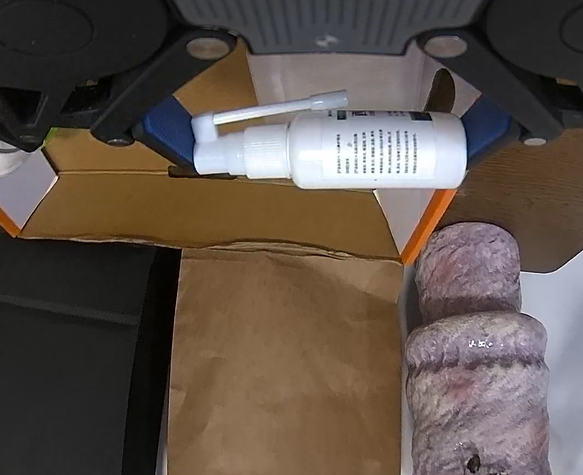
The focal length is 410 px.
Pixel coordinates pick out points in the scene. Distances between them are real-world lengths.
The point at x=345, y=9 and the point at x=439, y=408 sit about 11.9 inches from each other.
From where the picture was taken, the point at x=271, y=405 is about 12.1 inches away.
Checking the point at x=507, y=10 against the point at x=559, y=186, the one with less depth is the point at x=507, y=10.
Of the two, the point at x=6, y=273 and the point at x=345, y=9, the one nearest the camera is the point at x=345, y=9.
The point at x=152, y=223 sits 11.9 inches from the camera.
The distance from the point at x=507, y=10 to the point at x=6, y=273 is 14.8 inches.
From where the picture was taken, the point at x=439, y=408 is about 11.1 inches away.
